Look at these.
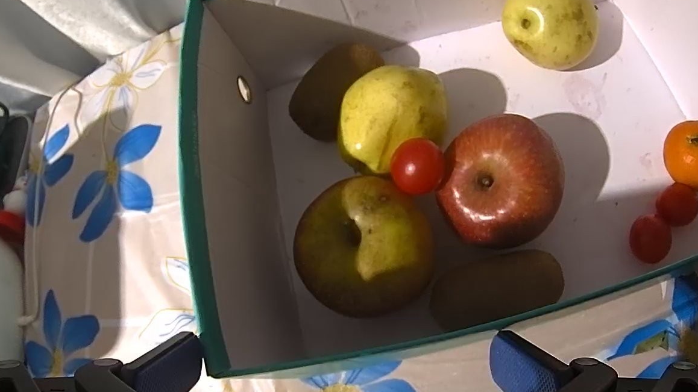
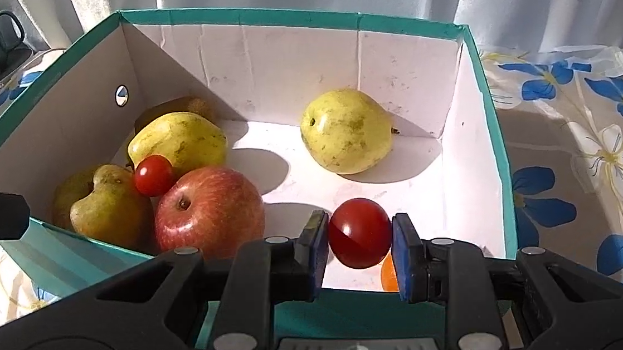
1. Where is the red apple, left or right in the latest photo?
Left.
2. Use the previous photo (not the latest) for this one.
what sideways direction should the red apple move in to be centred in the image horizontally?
Left.
